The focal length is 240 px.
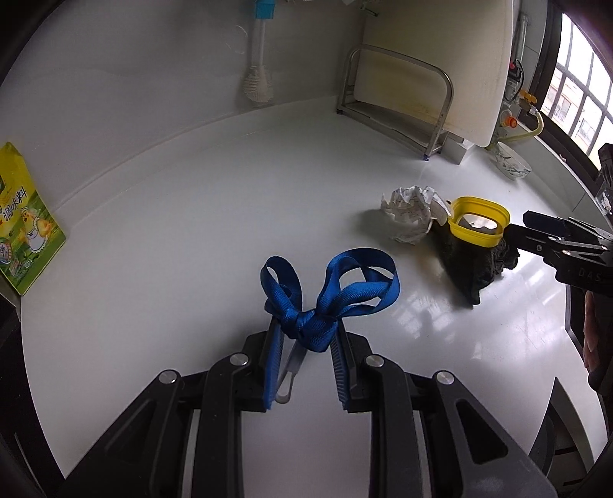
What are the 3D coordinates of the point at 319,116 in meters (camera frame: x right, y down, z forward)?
(0.025, -0.276, 0.404)

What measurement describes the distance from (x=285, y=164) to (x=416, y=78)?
0.274 metres

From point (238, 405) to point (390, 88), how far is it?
46.7 centimetres

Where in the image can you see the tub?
[479, 226]

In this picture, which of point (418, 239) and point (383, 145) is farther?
point (383, 145)

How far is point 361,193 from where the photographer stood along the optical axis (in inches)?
10.47

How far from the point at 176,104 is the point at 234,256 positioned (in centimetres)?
23.1

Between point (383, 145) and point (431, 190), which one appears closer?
point (431, 190)

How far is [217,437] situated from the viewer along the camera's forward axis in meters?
0.043

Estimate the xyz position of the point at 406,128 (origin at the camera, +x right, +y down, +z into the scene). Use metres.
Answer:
(0.186, -0.239, 0.363)

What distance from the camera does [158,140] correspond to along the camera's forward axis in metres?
0.244

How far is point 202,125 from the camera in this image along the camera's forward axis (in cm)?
27.6

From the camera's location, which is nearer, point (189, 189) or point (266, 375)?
point (266, 375)

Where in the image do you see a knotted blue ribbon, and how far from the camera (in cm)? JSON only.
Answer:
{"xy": [333, 295], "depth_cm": 11.0}

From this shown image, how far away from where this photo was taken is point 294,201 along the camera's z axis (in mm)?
247

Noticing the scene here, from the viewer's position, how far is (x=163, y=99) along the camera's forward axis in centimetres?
20.9

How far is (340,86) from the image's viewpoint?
1.255 ft

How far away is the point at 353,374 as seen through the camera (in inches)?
2.89

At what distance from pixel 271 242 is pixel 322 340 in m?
0.127
